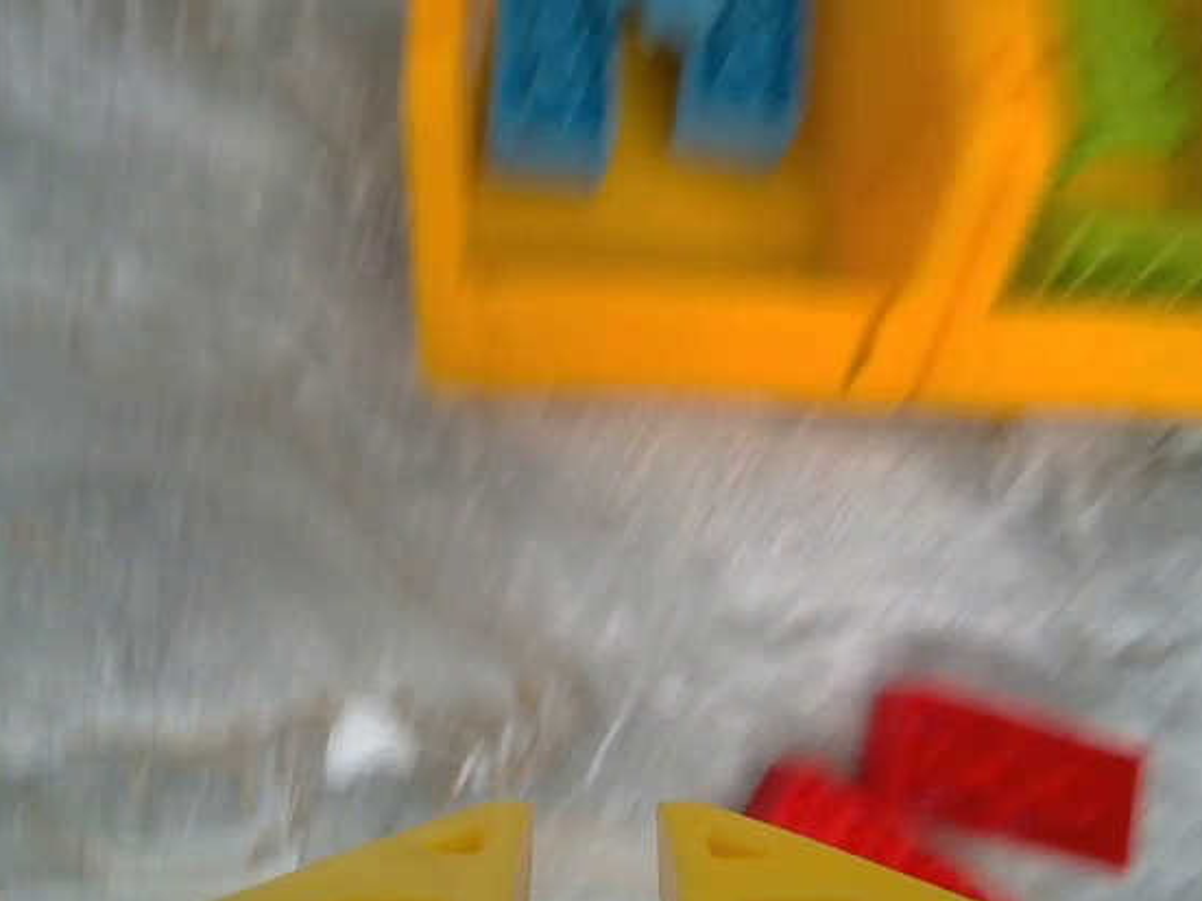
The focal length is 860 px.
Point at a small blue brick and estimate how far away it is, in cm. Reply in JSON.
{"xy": [742, 88], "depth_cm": 22.8}
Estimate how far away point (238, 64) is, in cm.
23.7
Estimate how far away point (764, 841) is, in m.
0.078
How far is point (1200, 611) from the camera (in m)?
0.247
